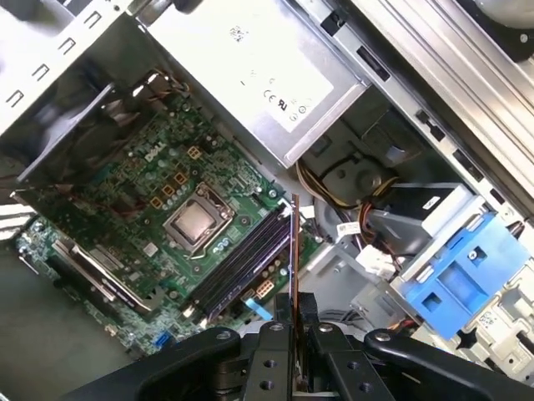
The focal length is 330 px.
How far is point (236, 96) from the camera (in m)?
0.217
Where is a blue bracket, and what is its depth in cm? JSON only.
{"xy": [481, 258], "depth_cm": 22.2}
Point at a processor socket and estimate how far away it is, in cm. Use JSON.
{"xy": [203, 216], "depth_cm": 35.9}
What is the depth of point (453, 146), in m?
0.216
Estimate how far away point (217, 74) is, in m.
0.216
